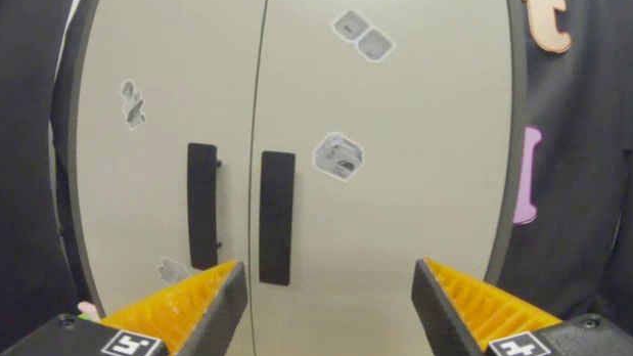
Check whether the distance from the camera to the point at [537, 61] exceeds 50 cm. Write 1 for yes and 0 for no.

1

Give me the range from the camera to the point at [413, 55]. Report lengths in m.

About 0.281 m from the camera.

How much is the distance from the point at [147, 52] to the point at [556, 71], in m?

The distance is about 0.993 m.

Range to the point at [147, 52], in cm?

Looks like 31.3 cm.

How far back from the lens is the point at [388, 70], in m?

The camera is 0.288 m from the point at [388, 70].

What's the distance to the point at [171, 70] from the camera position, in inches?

I'd say 12.3 in.

